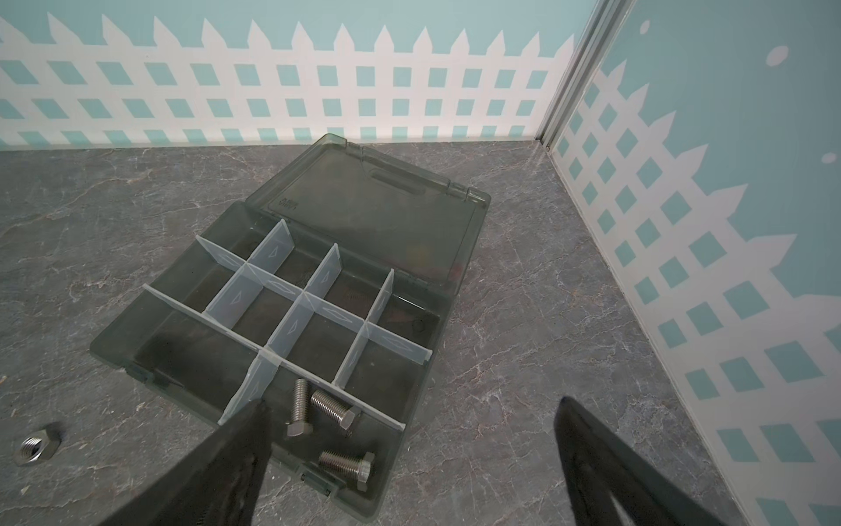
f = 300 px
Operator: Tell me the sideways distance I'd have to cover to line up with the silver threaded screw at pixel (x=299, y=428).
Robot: 102 mm to the left
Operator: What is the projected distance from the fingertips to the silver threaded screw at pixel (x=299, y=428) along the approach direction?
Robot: 112 mm
